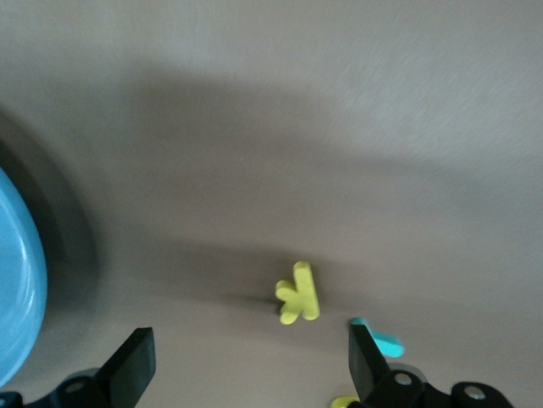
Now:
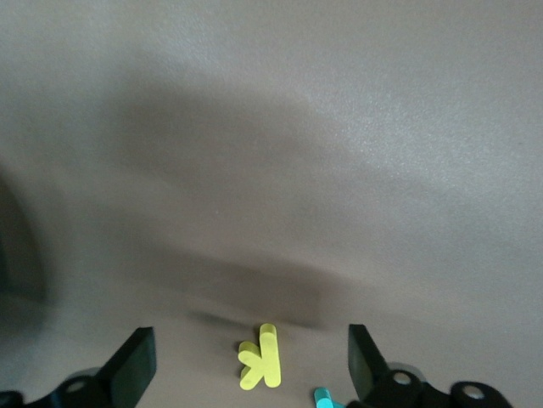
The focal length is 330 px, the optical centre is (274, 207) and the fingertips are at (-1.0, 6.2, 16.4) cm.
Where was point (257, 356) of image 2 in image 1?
[294, 291]
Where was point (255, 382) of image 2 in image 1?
[295, 316]
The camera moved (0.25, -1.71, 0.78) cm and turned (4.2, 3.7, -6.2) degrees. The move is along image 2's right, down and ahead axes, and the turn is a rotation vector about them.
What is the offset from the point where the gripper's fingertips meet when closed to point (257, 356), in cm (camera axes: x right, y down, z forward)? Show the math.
In image 1: (294, 291)
Lens distortion: small
Without the rotation = (294, 291) rotated by (-4.2, -3.7, 6.2) degrees = (262, 318)
Disparity in y = 318 - 356 = -38 px
Pixels from centre = 318 - 207 = 111 px
Depth = (focal length × move down - pixels from centre × move ahead) / disparity = (330 × (-1.71) - 111 × 0.78) / (-38) = (-564.3 - 86.58) / (-38) = -650.88 / (-38) = 17.1 cm
Right of the camera = (x - centre x) × depth / focal length = (257 - 274) × 17.1 / 330 = -0.9 cm
Down from the camera = (y - centre y) × depth / focal length = (356 - 207) × 17.1 / 330 = 7.7 cm
From the fingertips = (right, down, depth) - fingertips = (-0.9, 7.7, 17.1) - (-1.0, 6.2, 16.4) = (0.1, 1.5, 0.7) cm
Between the fingers? maybe
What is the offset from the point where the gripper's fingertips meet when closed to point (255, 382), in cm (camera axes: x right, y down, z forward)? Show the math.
In image 1: (295, 316)
Lens distortion: small
Without the rotation = (295, 316) rotated by (-4.2, -3.7, 6.2) degrees = (260, 344)
Disparity in y = 344 - 382 = -38 px
Pixels from centre = 344 - 207 = 137 px
Depth = (focal length × move down - pixels from centre × move ahead) / disparity = (330 × (-1.71) - 137 × 0.78) / (-38) = (-564.3 - 106.86) / (-38) = -671.16 / (-38) = 17.7 cm
Right of the camera = (x - centre x) × depth / focal length = (255 - 274) × 17.7 / 330 = -1.0 cm
Down from the camera = (y - centre y) × depth / focal length = (382 - 207) × 17.7 / 330 = 9.4 cm
From the fingertips = (right, down, depth) - fingertips = (-1.0, 9.4, 17.7) - (-1.0, 6.2, 16.4) = (0.0, 3.2, 1.3) cm
Between the fingers? no
